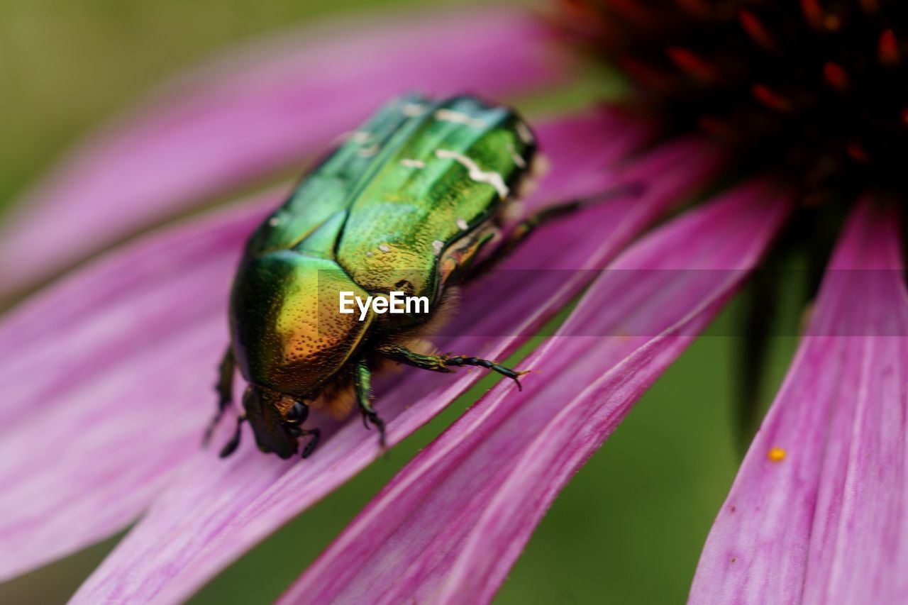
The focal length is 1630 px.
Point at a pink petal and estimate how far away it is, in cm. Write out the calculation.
Location: (407, 398)
Endpoints: (75, 598), (706, 149)
Size in pixels = √((706 - 75)² + (598 - 149)²) = 774 px
Real size ≈ 2.9 cm
Distance from the camera = focal length · real size / size in pixels = 1630 · 2.9 / 774 = 6.1 cm
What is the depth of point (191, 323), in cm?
7.2
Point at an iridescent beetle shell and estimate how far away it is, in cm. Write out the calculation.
Location: (366, 250)
Endpoints: (227, 452), (489, 106)
Size in pixels = √((489 - 227)² + (452 - 106)²) = 434 px
Real size ≈ 1.6 cm
Distance from the camera = focal length · real size / size in pixels = 1630 · 1.6 / 434 = 6.0 cm
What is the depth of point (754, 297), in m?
0.07
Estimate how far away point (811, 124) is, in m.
0.07
